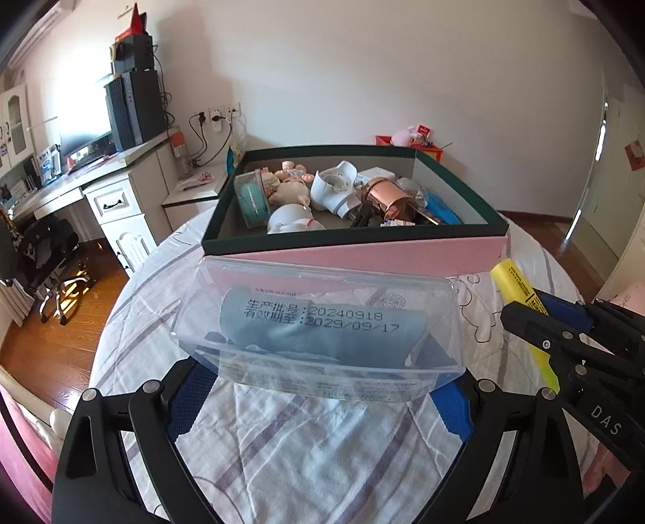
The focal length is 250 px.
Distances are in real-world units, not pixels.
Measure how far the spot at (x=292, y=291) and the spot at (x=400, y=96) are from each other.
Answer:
About 148 cm.
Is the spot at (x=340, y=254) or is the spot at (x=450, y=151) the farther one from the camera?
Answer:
The spot at (x=450, y=151).
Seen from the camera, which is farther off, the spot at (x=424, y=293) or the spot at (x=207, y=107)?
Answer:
The spot at (x=207, y=107).
